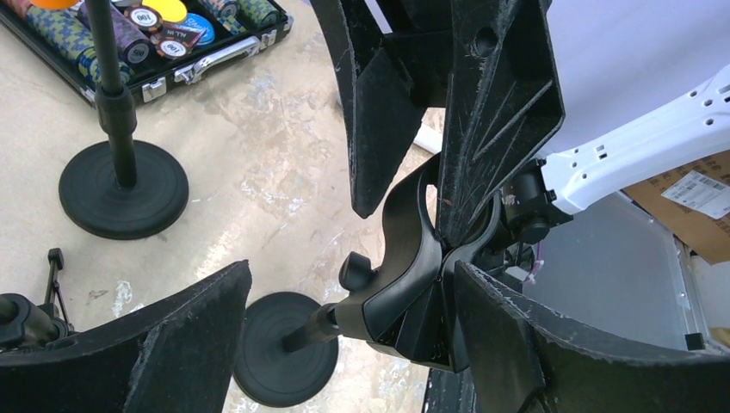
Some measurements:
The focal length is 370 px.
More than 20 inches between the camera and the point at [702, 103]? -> Nope.
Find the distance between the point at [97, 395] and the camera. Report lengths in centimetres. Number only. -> 6.4
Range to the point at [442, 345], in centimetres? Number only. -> 14.7
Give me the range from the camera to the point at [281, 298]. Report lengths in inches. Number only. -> 15.3
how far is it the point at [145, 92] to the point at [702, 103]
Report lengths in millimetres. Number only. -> 552
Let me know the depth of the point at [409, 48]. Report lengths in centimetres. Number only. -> 17.8
